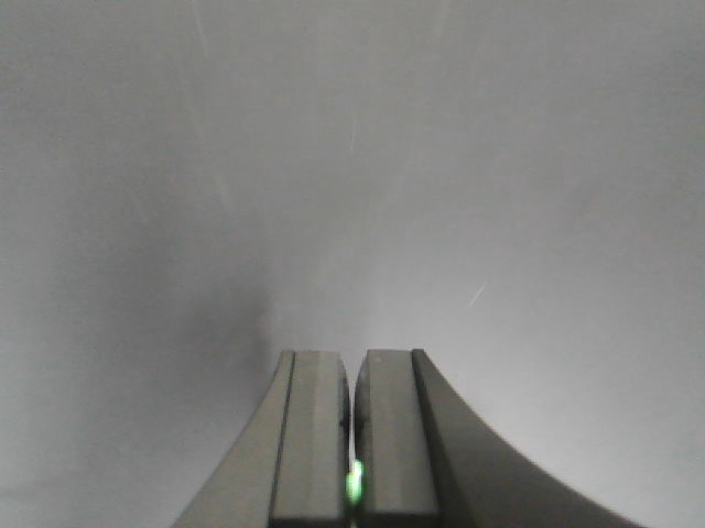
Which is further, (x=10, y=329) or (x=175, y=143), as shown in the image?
(x=175, y=143)

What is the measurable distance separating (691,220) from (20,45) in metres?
0.396

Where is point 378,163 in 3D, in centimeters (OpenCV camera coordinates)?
(1.5, -4.7, 30.8)

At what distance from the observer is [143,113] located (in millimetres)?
303

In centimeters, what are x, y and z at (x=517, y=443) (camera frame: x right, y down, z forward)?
(8.2, 9.9, 27.1)

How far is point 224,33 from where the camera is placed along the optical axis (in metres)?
0.323

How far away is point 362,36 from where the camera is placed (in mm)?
331

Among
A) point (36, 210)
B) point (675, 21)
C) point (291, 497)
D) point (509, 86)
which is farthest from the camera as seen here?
point (675, 21)

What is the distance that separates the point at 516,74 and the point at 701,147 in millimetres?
120

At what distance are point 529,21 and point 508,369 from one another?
218 millimetres

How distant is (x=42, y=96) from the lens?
301 mm

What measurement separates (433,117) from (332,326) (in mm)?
137

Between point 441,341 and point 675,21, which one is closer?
point 441,341

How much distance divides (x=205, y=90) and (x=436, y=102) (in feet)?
0.442

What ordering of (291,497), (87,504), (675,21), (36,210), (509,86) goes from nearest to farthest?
1. (291,497)
2. (87,504)
3. (36,210)
4. (509,86)
5. (675,21)

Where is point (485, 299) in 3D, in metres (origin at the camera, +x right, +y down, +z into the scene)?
(0.071, 0.029, 0.291)

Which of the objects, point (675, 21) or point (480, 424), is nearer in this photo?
point (480, 424)

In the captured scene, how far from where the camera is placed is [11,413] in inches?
9.99

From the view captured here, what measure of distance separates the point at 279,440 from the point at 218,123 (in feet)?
0.819

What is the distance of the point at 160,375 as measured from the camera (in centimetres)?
26.4

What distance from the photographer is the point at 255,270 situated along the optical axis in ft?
0.930

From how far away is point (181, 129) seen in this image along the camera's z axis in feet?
0.994

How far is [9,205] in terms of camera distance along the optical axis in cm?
28.2
